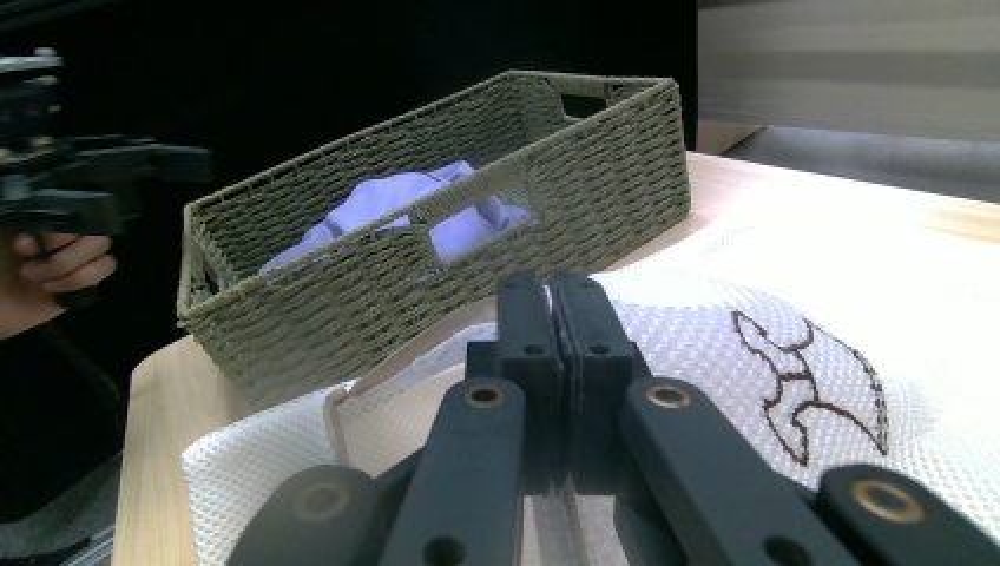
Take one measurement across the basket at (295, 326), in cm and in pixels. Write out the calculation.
Real size ≈ 37.3 cm
Opposite edges: (184, 328), (678, 115)
Size in the image = √((678 − 184)² + (328 − 115)²) = 538 px
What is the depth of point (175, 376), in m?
0.470
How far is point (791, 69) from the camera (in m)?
1.416
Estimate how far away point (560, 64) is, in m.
1.162
